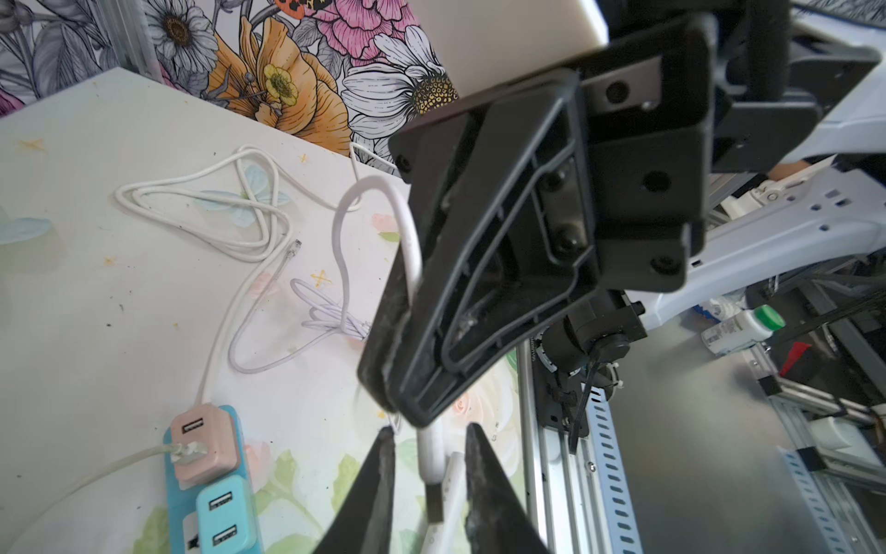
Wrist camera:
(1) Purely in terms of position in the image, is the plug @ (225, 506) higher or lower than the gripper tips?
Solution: lower
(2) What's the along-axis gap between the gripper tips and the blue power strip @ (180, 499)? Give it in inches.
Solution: 2.6
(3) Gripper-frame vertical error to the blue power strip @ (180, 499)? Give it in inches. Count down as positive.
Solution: 6.0
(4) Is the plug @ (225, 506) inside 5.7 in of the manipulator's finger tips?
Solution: nope
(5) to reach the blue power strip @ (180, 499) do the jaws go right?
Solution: nope
